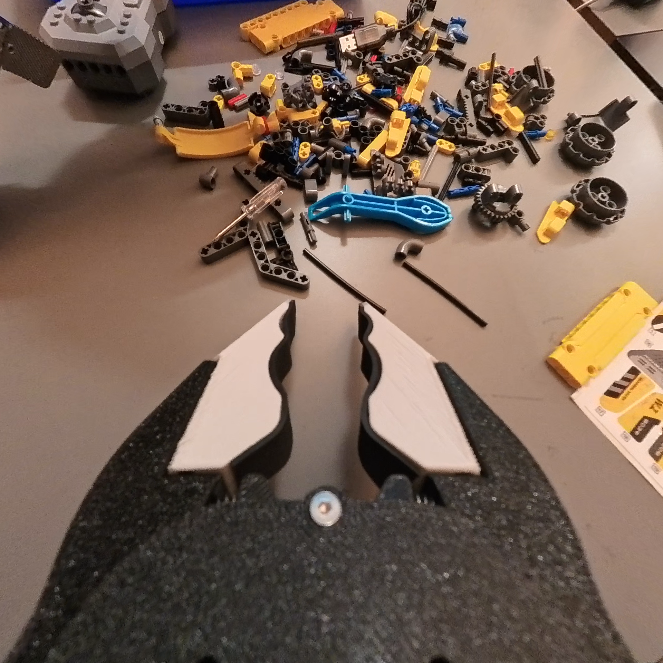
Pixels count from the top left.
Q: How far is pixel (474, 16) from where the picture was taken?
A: ~28.0 centimetres
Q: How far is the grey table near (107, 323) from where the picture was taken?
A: ~15.6 centimetres
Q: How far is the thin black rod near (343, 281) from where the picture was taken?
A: ~17.4 centimetres
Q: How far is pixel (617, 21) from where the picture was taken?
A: ~30.1 centimetres
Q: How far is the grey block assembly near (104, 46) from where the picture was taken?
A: ~17.5 centimetres
